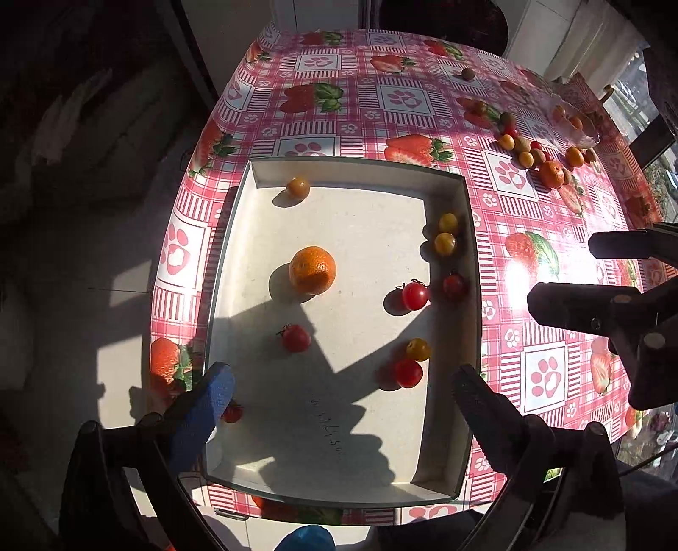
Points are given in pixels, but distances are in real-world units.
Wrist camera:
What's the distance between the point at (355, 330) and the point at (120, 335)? Straight line: 107.9 cm.
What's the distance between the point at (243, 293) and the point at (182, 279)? Straight line: 6.2 cm.
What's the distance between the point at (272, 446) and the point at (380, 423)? Straight line: 9.4 cm.
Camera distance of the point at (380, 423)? Maybe 19.5 cm.
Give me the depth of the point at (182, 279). Estimated at 20.9 cm.
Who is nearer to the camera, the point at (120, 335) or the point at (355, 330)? Pretty sure it's the point at (355, 330).
